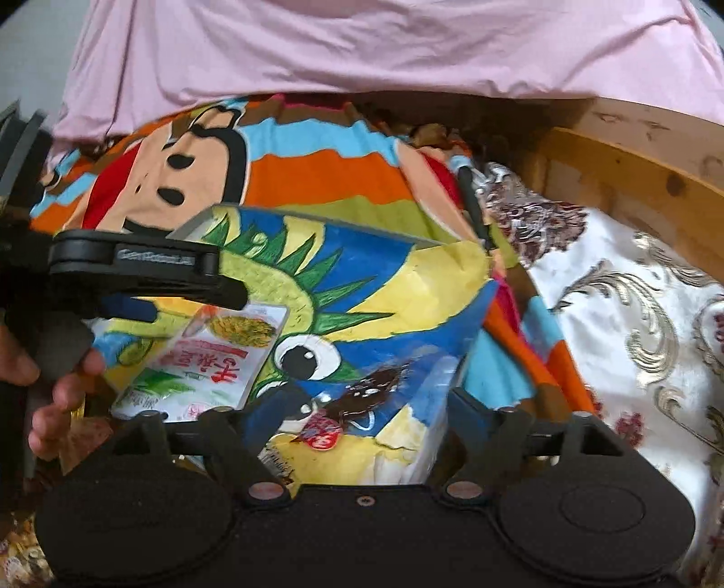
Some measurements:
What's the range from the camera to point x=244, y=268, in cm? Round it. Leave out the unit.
34
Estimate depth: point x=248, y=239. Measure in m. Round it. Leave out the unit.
0.37
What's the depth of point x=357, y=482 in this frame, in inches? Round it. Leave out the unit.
7
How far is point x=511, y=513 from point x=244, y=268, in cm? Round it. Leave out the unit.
34
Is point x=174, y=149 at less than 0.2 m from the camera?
no
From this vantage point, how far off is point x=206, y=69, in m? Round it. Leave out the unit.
0.48
